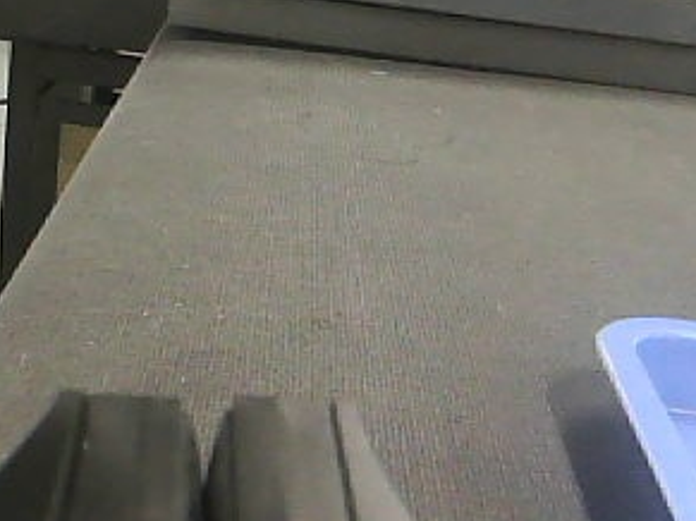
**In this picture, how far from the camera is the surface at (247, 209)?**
63.2 cm

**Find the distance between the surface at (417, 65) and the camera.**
98.2 cm

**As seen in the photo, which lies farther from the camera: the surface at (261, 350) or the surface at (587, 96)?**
the surface at (587, 96)

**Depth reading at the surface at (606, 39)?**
104.0 cm

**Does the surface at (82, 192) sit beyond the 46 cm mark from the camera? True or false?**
true

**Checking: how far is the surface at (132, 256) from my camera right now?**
54.9 cm

